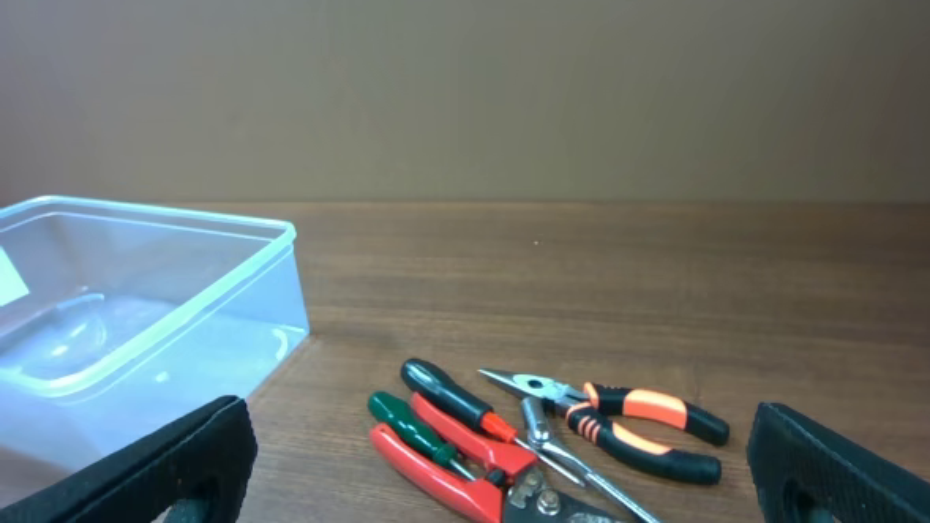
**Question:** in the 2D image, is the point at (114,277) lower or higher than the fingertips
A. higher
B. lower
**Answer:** A

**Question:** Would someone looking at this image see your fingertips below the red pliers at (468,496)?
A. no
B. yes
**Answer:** A

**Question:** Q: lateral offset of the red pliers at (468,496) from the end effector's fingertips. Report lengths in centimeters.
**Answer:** Left 1.8 centimeters.

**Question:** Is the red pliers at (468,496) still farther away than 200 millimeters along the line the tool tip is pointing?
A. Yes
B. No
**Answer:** B

